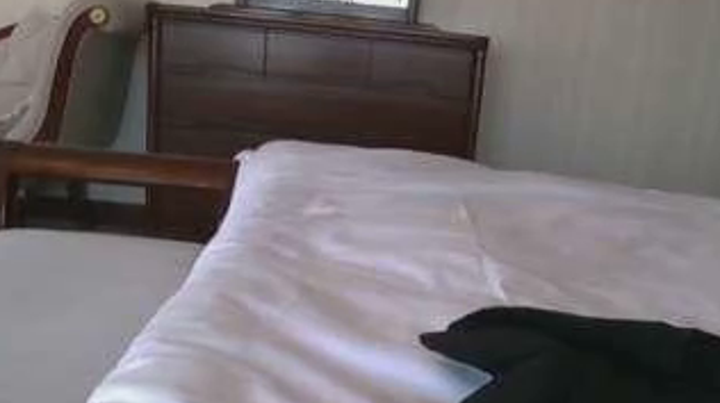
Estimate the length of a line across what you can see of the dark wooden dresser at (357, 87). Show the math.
Real size ≈ 112.0 cm
Opposite edges: (151, 79), (479, 92)
Apparent size = √((479 - 151)² + (92 - 79)²) = 328 px
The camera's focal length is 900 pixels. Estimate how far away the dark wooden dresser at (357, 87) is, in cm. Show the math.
Depth = focal length × real size / apparent size = 900 × 112.0 / 328 = 307.3 cm
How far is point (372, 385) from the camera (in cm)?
60.3
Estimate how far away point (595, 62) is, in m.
3.578
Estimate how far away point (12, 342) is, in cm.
107.3
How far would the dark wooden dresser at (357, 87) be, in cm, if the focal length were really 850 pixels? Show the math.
Depth = focal length × real size / apparent size = 850 × 112.0 / 328 = 290.2 cm
